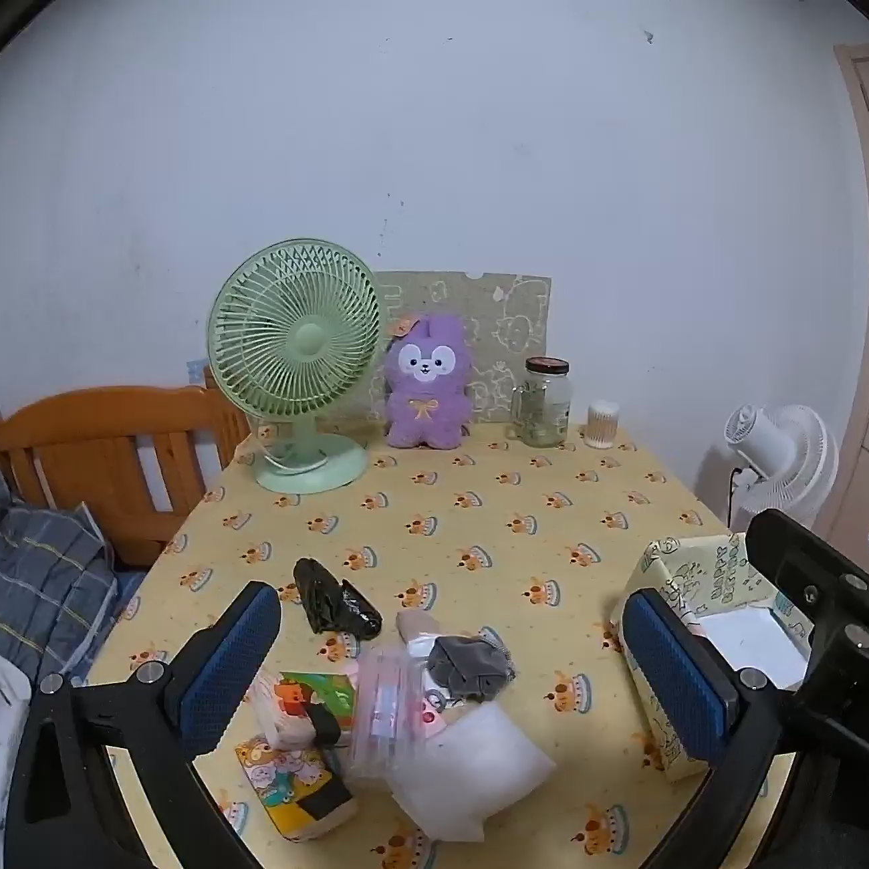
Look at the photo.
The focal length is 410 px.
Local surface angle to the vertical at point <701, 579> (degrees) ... 6 degrees
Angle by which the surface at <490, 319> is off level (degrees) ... 89 degrees
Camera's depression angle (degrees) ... 19 degrees
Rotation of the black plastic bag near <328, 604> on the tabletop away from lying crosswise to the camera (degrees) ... 39 degrees
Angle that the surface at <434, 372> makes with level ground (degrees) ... 53 degrees
